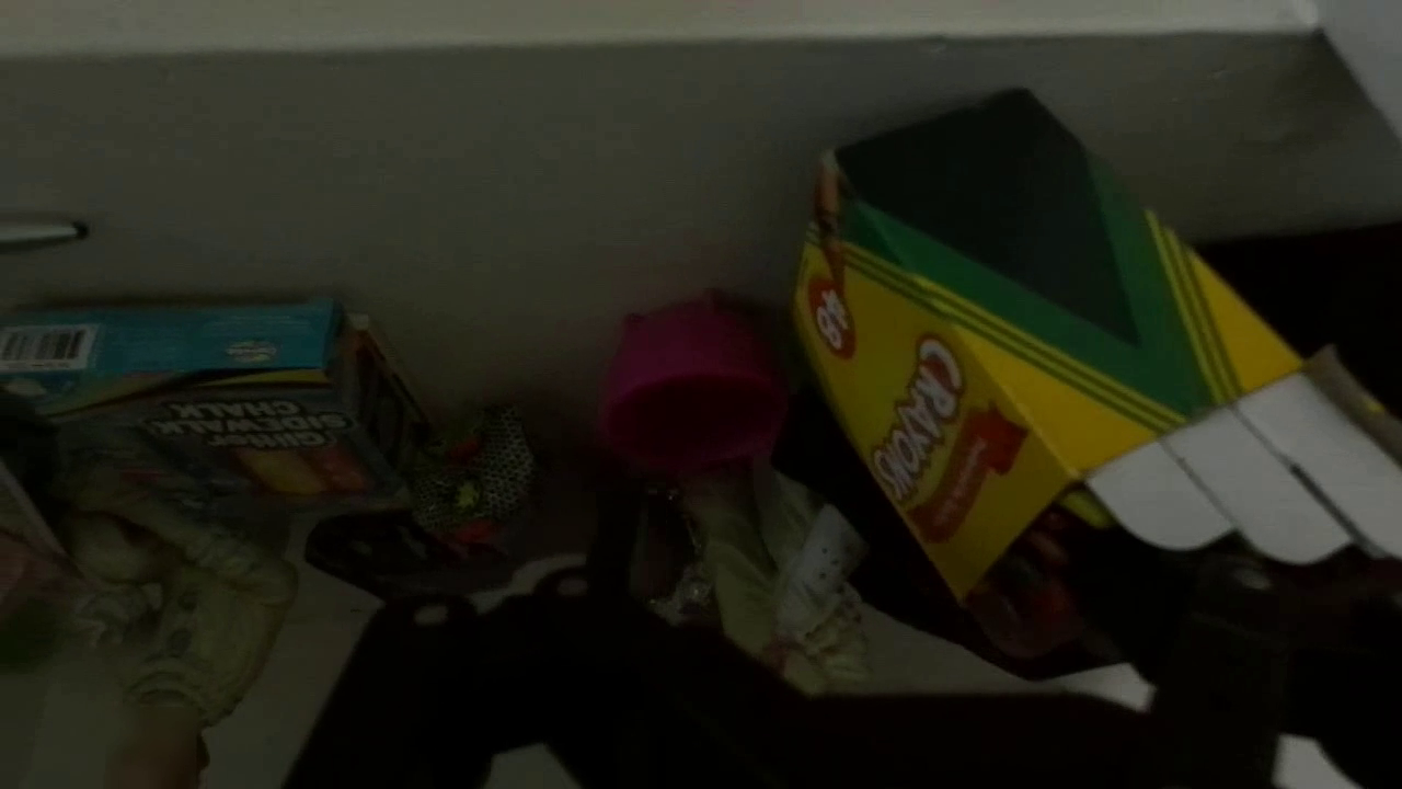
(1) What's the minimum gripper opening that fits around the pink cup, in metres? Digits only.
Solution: 0.055
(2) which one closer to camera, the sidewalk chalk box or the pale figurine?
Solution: sidewalk chalk box
